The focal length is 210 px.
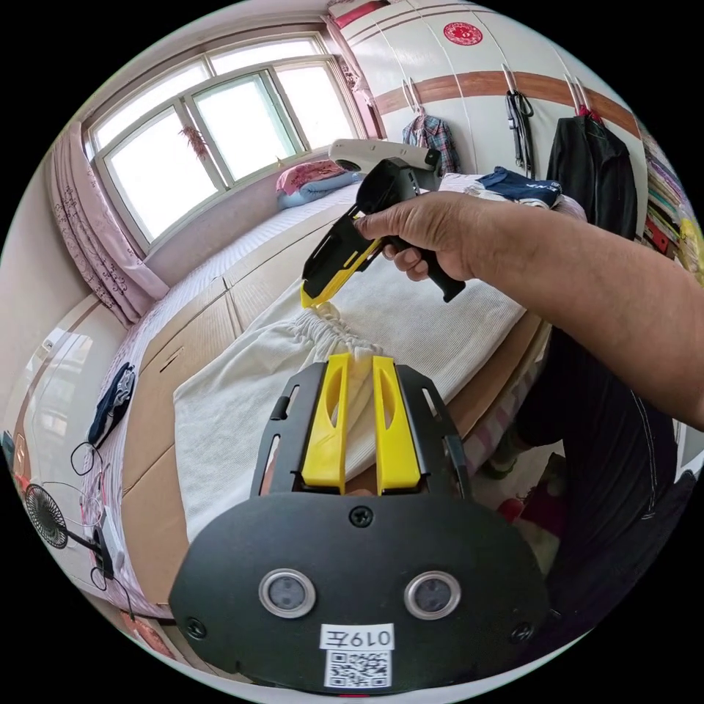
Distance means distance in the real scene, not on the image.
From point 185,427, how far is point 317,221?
1.044 m

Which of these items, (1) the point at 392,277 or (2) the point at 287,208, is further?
(2) the point at 287,208

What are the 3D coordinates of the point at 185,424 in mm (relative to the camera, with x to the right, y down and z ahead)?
(-313, 124, 293)

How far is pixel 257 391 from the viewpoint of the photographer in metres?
0.298

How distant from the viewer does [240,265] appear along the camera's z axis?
882 millimetres

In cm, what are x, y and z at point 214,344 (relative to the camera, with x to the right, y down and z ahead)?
(-38.3, -3.5, 48.5)

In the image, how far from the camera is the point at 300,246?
726 millimetres

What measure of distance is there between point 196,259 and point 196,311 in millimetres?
1715

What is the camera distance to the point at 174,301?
119.6 cm

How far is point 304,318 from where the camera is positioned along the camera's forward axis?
0.997 feet

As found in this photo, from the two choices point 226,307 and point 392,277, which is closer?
point 392,277

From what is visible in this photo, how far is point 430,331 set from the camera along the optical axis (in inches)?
10.81

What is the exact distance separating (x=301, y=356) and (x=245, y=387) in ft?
0.371

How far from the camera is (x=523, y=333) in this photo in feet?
0.775

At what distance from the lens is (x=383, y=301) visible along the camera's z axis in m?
0.341

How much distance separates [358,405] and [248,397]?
0.606ft

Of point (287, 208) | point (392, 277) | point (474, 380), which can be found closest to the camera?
point (474, 380)

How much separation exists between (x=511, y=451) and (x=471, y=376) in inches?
23.91

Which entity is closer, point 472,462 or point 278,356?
point 472,462

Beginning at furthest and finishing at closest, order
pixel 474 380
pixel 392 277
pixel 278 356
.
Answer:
pixel 392 277 → pixel 278 356 → pixel 474 380

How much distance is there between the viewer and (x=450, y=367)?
0.773ft

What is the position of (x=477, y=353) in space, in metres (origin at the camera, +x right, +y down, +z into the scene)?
(0.152, -0.005, 0.232)

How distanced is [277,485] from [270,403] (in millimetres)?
240
